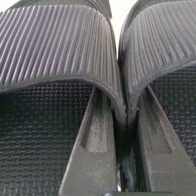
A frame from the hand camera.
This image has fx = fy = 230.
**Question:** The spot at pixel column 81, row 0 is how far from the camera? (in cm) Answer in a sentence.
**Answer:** In camera coordinates, the spot at pixel column 81, row 0 has a depth of 12.8 centimetres.

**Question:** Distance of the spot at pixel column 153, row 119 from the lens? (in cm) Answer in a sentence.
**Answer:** The spot at pixel column 153, row 119 sits 7.4 centimetres from the camera.

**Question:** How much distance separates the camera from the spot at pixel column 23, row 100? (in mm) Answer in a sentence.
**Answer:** From where the picture was taken, the spot at pixel column 23, row 100 is about 122 millimetres away.

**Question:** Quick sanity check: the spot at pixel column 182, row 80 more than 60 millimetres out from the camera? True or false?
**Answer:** true

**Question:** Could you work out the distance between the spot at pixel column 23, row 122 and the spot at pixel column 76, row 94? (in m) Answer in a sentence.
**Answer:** Measured point to point, the spot at pixel column 23, row 122 and the spot at pixel column 76, row 94 are 0.031 metres apart.

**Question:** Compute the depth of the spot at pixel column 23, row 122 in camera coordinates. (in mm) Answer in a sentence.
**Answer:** The camera is separated from the spot at pixel column 23, row 122 by 117 millimetres.

